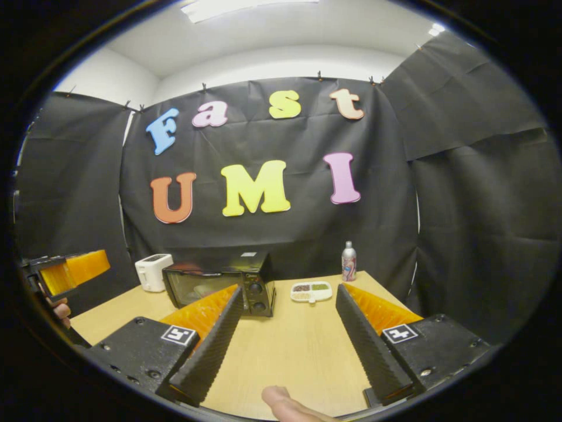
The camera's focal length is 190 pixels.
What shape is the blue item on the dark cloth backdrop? It is shaped like the letter F.
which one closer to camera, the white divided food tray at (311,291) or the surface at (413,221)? white divided food tray at (311,291)
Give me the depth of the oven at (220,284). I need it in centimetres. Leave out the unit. 50.4
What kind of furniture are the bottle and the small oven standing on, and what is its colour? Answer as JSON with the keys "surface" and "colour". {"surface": "table", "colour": "light brown"}
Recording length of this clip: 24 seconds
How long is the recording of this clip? 24 seconds
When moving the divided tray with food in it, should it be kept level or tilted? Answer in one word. Level
